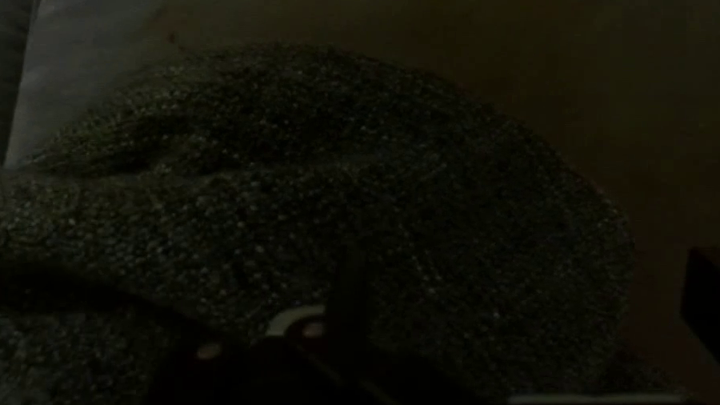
How far is the grey fabric sofa @ <706, 63> to the wrinkled dark grey-olive cloth blanket @ <290, 167>?

10.5 inches

Depth reading at the grey fabric sofa @ <706, 63>?

12.7 inches

Identify whichever of the wrinkled dark grey-olive cloth blanket @ <290, 167> and the spot at pixel <570, 118> lies farther from the camera.

the spot at pixel <570, 118>

